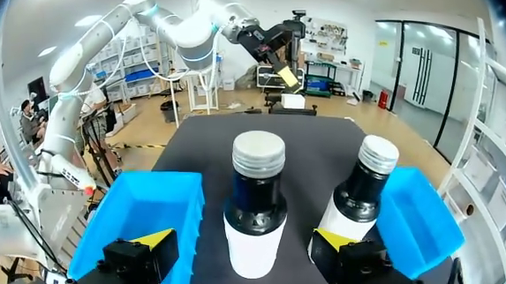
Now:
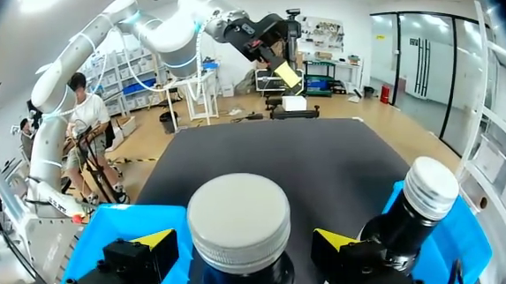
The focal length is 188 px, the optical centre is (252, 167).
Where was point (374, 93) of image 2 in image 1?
[373, 97]
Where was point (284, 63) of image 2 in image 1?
[287, 66]
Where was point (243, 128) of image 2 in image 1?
[244, 119]
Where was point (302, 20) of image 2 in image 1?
[307, 21]
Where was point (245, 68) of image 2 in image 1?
[247, 64]
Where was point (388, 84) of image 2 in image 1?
[387, 89]
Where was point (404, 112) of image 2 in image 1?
[401, 118]
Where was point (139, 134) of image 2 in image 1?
[140, 121]
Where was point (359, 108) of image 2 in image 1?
[357, 111]
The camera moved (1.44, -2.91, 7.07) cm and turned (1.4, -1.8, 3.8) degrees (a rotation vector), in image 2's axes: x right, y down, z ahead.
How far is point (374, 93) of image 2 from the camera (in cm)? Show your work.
Same point in image 1: (373, 97)
Lens distortion: too large to triangulate
Depth ≈ 362.4 cm
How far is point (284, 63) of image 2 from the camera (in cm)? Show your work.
Same point in image 1: (287, 66)
Lens distortion: too large to triangulate
Depth ≈ 25.9 cm
